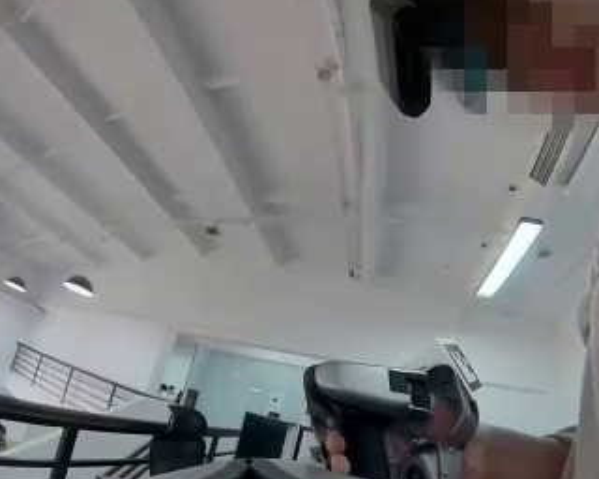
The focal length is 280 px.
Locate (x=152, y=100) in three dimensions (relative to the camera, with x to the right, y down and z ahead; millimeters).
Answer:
(-1407, -1503, 2658)

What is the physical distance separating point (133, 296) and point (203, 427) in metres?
4.523

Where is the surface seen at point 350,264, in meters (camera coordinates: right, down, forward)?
(0.684, 0.319, 3.798)

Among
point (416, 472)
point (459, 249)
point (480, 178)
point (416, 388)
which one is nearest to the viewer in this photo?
point (416, 472)

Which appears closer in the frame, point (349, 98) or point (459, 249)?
point (349, 98)

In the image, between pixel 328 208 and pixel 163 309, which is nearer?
pixel 328 208

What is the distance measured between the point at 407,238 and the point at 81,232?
214.93 inches

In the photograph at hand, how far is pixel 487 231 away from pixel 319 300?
7.610ft

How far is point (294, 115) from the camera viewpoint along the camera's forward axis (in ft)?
8.533

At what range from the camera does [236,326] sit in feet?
13.370

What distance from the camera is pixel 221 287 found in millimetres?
4556

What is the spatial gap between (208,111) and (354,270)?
102.90 inches

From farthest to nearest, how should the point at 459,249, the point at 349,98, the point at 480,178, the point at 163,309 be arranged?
the point at 163,309
the point at 459,249
the point at 480,178
the point at 349,98

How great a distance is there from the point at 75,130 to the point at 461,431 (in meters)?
4.247

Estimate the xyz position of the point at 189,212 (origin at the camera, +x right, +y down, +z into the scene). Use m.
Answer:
(-1.620, -0.461, 4.142)

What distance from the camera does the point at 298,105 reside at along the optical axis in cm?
252.5

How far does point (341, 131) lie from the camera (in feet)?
7.824

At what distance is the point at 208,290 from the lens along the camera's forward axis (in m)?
4.553

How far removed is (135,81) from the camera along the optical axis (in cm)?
248.1

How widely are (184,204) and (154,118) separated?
1.443 m

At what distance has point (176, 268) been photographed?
4.978 metres

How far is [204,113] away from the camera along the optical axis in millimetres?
2524

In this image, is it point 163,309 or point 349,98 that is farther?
point 163,309
